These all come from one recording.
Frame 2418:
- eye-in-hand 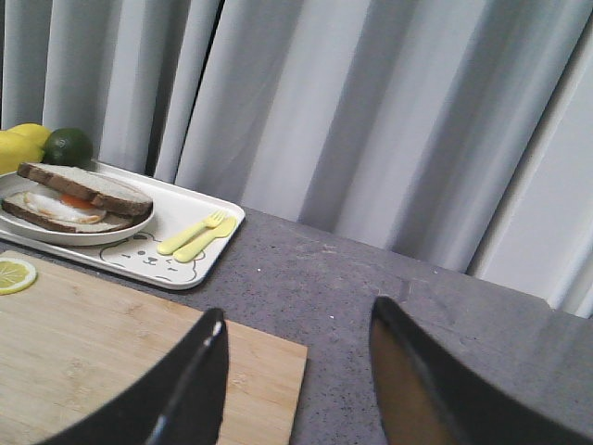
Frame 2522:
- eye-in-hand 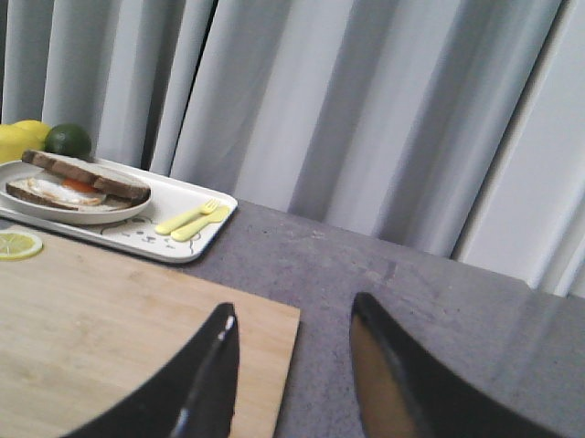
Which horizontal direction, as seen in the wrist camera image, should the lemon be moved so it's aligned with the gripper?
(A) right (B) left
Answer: A
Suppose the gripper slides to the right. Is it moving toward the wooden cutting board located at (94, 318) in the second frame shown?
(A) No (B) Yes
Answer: A
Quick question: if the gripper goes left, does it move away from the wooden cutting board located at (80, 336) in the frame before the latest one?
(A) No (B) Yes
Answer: A
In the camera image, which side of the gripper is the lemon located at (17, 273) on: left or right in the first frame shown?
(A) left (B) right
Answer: A
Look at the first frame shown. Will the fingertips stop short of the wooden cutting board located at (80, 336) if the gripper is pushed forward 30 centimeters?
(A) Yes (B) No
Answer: B
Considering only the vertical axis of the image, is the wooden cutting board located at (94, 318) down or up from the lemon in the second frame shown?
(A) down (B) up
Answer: A
